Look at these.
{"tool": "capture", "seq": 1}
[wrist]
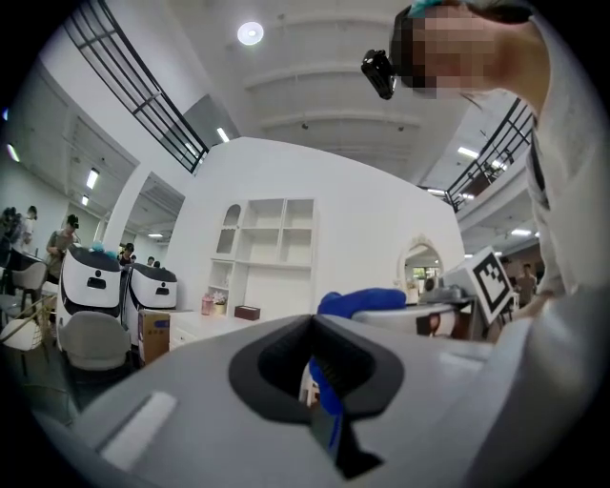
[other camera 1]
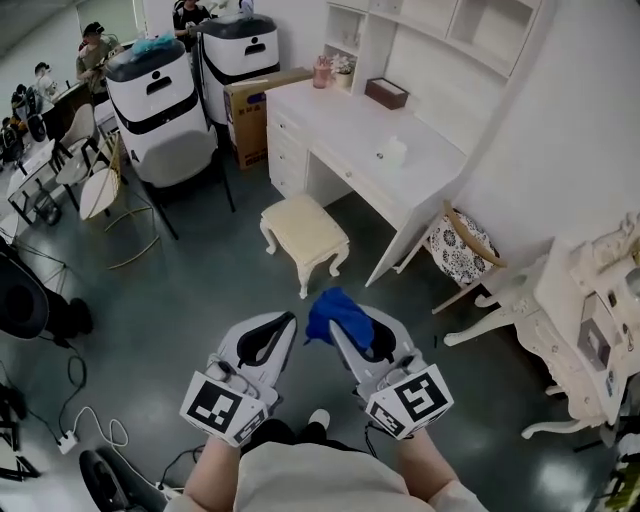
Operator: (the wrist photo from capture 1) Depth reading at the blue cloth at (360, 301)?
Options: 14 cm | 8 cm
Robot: 14 cm
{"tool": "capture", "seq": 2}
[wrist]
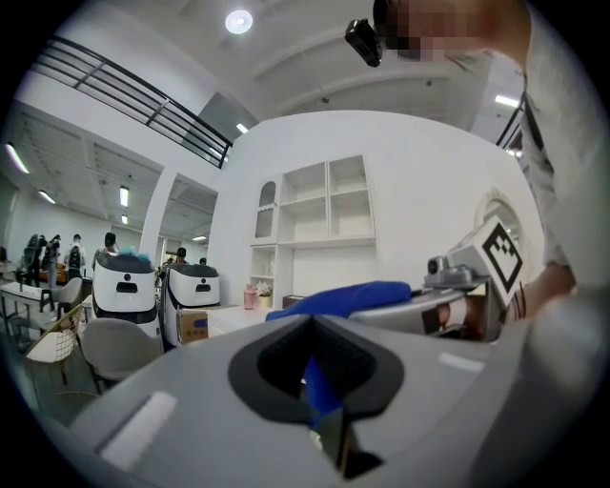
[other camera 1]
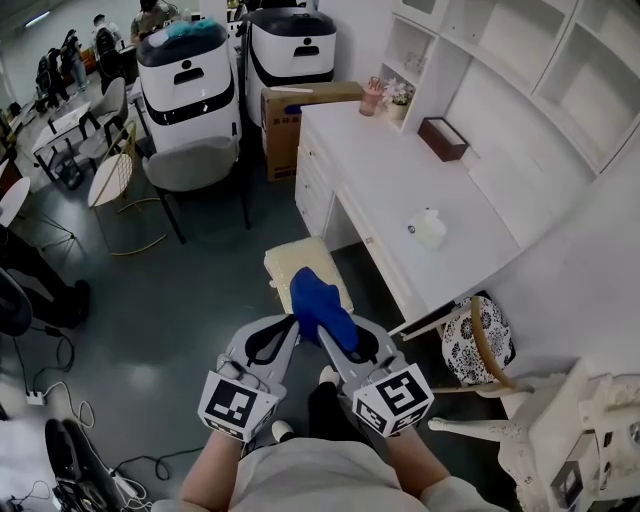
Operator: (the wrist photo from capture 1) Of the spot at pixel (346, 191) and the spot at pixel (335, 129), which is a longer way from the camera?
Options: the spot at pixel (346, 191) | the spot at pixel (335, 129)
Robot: the spot at pixel (335, 129)
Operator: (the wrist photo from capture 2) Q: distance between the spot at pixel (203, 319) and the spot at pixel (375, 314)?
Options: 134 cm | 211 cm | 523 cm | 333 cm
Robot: 134 cm
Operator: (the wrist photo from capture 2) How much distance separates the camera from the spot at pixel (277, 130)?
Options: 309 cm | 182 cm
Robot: 182 cm
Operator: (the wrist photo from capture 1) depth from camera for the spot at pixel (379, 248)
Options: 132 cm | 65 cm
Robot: 132 cm
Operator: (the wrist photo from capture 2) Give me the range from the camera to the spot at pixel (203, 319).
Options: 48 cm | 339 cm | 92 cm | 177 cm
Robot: 92 cm
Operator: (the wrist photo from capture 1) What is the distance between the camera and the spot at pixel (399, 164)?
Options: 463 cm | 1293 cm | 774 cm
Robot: 463 cm
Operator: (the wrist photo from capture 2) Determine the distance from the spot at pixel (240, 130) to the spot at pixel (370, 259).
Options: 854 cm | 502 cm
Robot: 502 cm
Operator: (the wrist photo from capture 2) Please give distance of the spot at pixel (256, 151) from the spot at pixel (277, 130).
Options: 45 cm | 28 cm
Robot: 45 cm
